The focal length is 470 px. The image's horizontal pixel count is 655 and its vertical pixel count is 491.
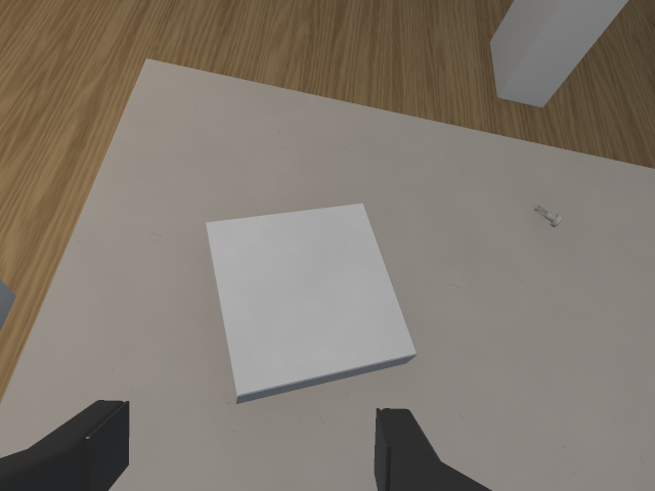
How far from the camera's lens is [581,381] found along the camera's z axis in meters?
0.339

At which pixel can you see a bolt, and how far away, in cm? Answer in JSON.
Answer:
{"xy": [549, 216], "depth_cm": 40.0}

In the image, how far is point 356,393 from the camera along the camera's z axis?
0.992 feet

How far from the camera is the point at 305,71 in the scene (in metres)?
1.453

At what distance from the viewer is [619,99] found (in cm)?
170.5

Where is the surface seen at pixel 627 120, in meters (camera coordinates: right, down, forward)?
(1.052, -0.439, 1.655)

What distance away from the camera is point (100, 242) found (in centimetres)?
31.7

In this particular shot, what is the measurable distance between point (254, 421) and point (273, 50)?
1389 millimetres

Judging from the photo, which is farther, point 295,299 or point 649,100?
point 649,100

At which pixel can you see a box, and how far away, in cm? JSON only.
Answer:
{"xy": [304, 300], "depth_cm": 30.2}

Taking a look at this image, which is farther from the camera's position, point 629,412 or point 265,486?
point 629,412

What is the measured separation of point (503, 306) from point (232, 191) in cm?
22.2

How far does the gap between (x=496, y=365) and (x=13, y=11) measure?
1.603m

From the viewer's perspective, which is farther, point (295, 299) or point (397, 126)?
point (397, 126)

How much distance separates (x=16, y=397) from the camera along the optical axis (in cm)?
26.4

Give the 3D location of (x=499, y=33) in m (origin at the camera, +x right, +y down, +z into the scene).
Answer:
(0.598, -0.736, 1.638)

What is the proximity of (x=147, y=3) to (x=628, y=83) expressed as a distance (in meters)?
1.715

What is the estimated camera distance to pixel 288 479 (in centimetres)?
27.1

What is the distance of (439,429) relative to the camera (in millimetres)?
302
